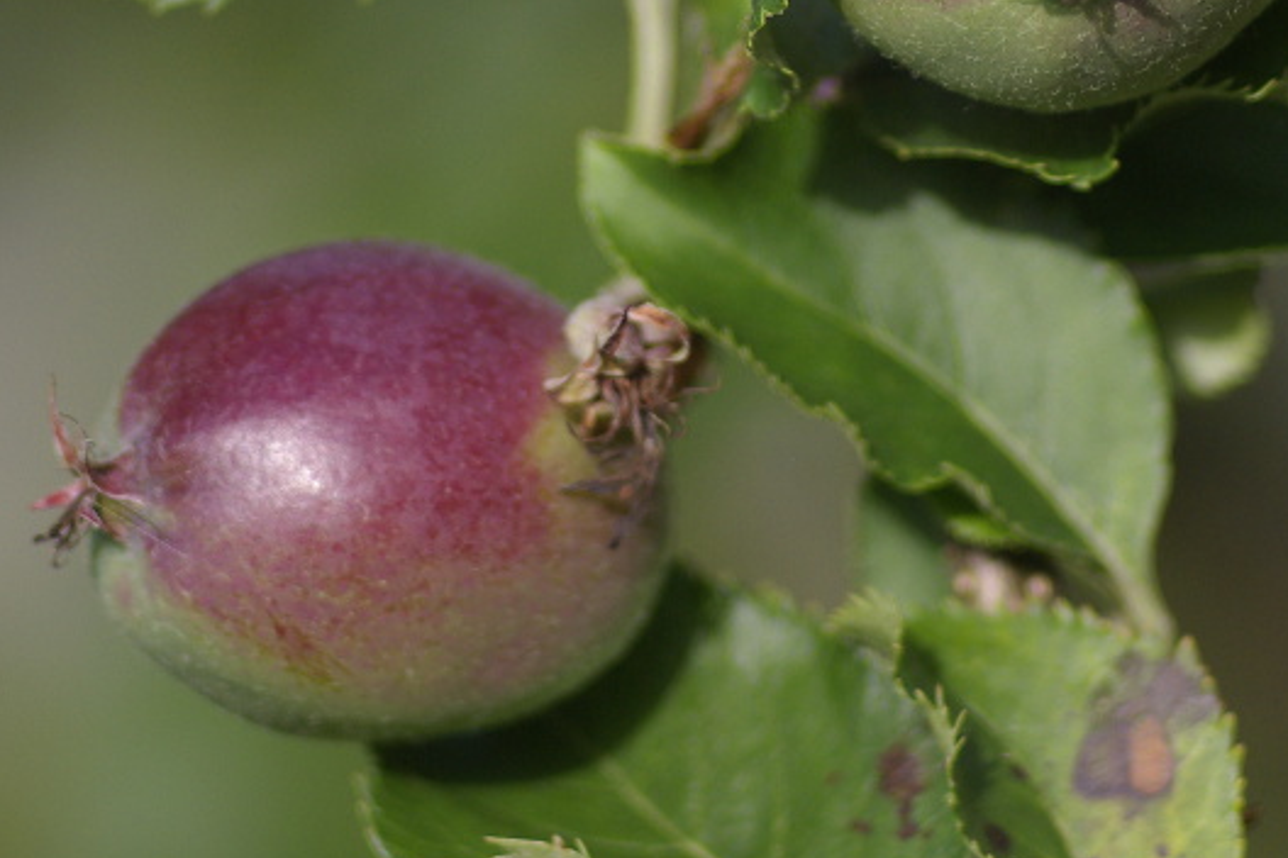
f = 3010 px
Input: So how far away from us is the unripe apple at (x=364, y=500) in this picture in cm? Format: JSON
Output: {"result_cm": 14.9}
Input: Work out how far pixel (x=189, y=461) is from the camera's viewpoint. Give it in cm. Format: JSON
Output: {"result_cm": 15.1}
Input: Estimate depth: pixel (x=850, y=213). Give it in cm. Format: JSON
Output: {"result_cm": 16.0}
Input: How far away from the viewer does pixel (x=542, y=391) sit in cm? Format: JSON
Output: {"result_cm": 15.5}
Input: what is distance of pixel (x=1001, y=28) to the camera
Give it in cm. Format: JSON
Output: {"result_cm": 13.7}
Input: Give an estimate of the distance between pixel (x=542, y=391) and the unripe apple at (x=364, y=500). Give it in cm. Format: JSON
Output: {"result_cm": 1.2}
